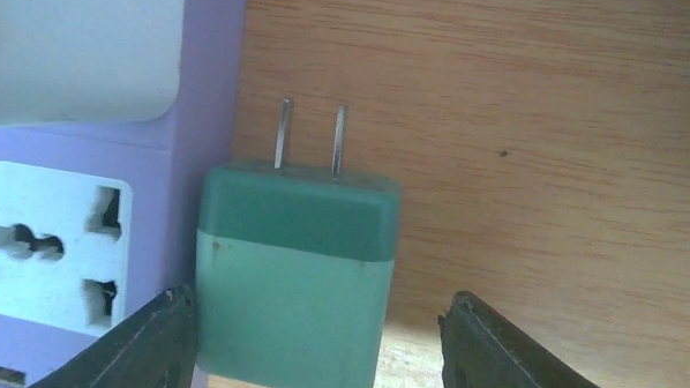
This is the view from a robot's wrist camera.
Prompt: Suppose the camera faces due south. Is the purple power strip at pixel 215,31 on the west or east side of the free socket at pixel 58,250?
Response: west

Prompt: If someone at the camera is told to take the rightmost of the two, which do they pick, the free socket at pixel 58,250 or the plug at pixel 295,278?
Response: the plug

Prompt: Hit the purple power strip at pixel 215,31 sideways toward the nearest side edge of the frame. Which way is that, left or right?
Response: left

Prompt: If a waterline drawn on the image rose steadily from its bottom edge, which of the purple power strip at pixel 215,31 or the plug at pixel 295,278 would it reach first?
Response: the plug

Prompt: If this picture were rotated 90 degrees counterclockwise, which of the purple power strip at pixel 215,31 or the plug at pixel 295,278 would be further left?
Response: the purple power strip

